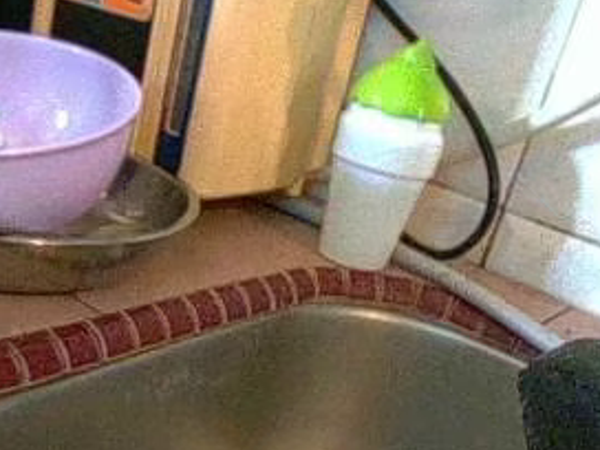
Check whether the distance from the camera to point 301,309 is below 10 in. No.
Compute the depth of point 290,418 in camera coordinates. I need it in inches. 17.9 in.
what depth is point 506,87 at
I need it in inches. 21.0 in.
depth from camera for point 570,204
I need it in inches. 20.5 in.
